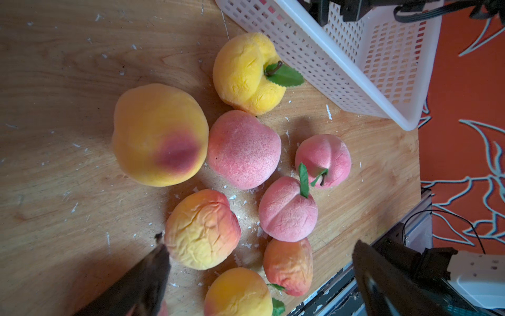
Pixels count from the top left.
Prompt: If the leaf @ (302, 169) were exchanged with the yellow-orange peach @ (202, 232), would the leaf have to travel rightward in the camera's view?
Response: no

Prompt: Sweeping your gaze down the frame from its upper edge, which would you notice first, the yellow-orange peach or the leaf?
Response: the leaf

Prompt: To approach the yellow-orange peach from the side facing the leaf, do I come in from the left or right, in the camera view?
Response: right

